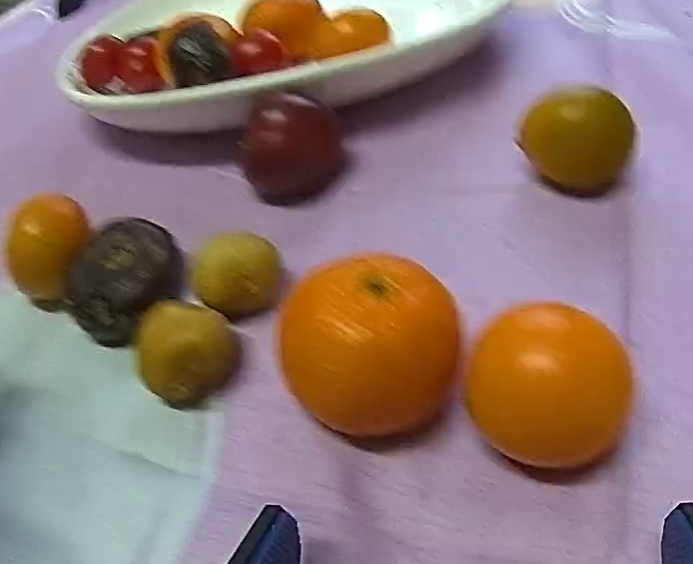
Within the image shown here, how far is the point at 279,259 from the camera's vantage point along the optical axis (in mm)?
186

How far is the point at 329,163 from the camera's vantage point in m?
0.223

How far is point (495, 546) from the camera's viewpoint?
0.410 feet

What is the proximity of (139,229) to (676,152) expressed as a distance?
0.200 metres

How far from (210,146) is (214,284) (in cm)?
11.1

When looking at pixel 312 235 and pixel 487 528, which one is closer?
pixel 487 528

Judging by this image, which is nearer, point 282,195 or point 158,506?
point 158,506

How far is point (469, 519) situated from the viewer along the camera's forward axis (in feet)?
0.430

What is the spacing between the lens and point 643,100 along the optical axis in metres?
0.240

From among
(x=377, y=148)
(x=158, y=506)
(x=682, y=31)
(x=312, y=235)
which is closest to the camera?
(x=158, y=506)

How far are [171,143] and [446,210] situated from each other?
0.469ft

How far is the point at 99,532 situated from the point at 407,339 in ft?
0.321

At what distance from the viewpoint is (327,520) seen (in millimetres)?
138

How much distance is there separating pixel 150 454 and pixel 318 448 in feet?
0.162

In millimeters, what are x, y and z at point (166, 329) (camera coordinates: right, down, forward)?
(-50, 12, 163)

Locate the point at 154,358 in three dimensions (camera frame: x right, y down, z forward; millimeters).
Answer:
(-53, 19, 162)

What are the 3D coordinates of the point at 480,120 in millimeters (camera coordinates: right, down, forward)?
(54, -69, 250)

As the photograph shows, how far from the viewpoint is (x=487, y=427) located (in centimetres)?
13.1

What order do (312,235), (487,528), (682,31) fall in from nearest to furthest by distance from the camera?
(487,528), (312,235), (682,31)

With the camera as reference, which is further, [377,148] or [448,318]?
[377,148]

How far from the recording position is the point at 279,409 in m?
0.164

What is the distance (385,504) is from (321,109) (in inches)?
5.63

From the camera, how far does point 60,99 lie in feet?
1.185
